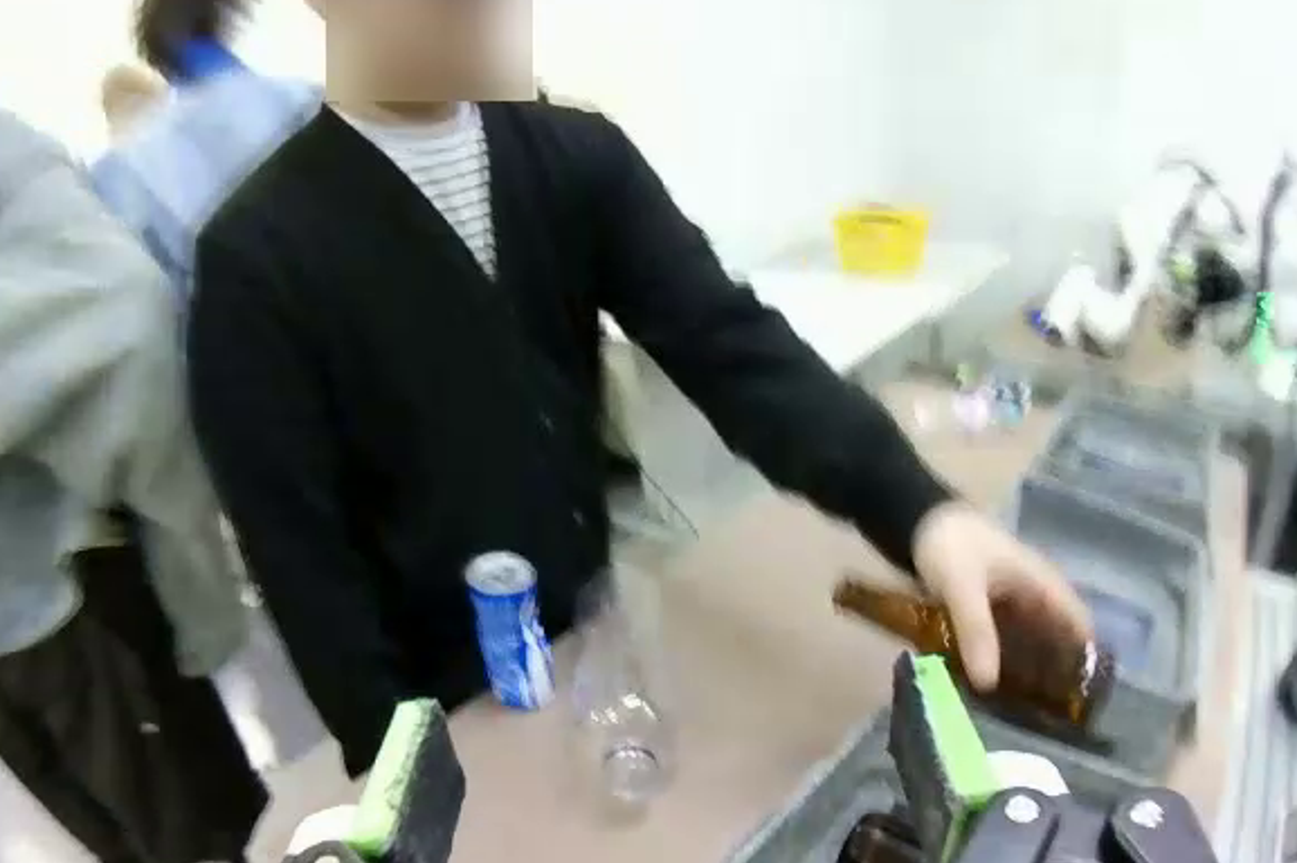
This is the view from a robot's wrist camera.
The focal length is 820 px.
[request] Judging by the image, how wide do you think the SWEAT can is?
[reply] For the SWEAT can, the width is 0.051 m.
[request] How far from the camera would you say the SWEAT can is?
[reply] The distance from the camera to the SWEAT can is 0.645 m.
